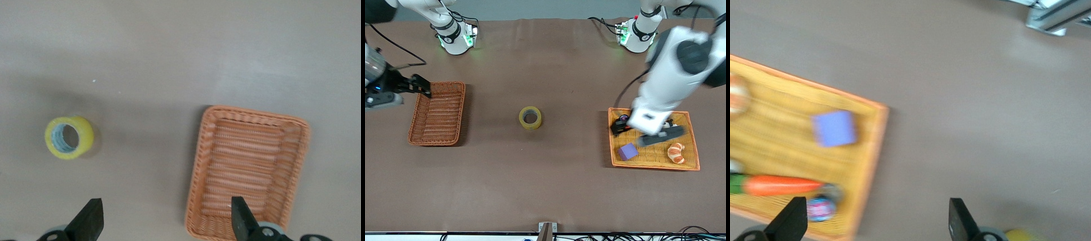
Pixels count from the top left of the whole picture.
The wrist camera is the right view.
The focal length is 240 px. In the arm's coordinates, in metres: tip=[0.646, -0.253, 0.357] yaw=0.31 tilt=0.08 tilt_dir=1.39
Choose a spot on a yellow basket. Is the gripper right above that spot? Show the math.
Yellow basket: at (843, 186)
Where the gripper would land: (882, 146)
Error right in the image: about -0.086 m
Error up in the image: about -0.085 m
Image right, in the arm's axes = (cos(yaw), sin(yaw)) = (cos(0.31), sin(0.31)) = (0.952, 0.305)
Image up, in the arm's axes = (-sin(yaw), cos(yaw)) = (-0.305, 0.952)
Move = error right * image right + error up * image up = -0.086 * (0.952, 0.305) + (-0.085) * (-0.305, 0.952) = (-0.056, -0.107) m
Target = tip + move = (0.646, -0.253) + (-0.056, -0.107) = (0.590, -0.360) m
Length of the move = sqrt((-0.056)^2 + (-0.107)^2) = 0.121 m
Lined up (within 0.02 m)? 0.121 >= 0.02, so no
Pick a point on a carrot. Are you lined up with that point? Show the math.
Carrot: at (778, 184)
Where the gripper would land: (882, 146)
Error right in the image: about -0.212 m
Error up in the image: about -0.073 m
Image right, in the arm's axes = (cos(yaw), sin(yaw)) = (cos(0.31), sin(0.31)) = (0.952, 0.305)
Image up, in the arm's axes = (-sin(yaw), cos(yaw)) = (-0.305, 0.952)
Move = error right * image right + error up * image up = -0.212 * (0.952, 0.305) + (-0.073) * (-0.305, 0.952) = (-0.180, -0.134) m
Target = tip + move = (0.646, -0.253) + (-0.180, -0.134) = (0.466, -0.387) m
Length of the move = sqrt((-0.180)^2 + (-0.134)^2) = 0.224 m
Lined up (within 0.02 m)? 0.224 >= 0.02, so no
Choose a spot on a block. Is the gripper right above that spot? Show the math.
Block: at (834, 128)
Where the gripper would land: (882, 146)
Error right in the image: about -0.089 m
Error up in the image: about 0.043 m
Image right, in the arm's axes = (cos(yaw), sin(yaw)) = (cos(0.31), sin(0.31)) = (0.952, 0.305)
Image up, in the arm's axes = (-sin(yaw), cos(yaw)) = (-0.305, 0.952)
Move = error right * image right + error up * image up = -0.089 * (0.952, 0.305) + 0.043 * (-0.305, 0.952) = (-0.098, 0.014) m
Target = tip + move = (0.646, -0.253) + (-0.098, 0.014) = (0.548, -0.239) m
Length of the move = sqrt((-0.098)^2 + 0.014^2) = 0.099 m
Lined up (within 0.02 m)? 0.099 >= 0.02, so no
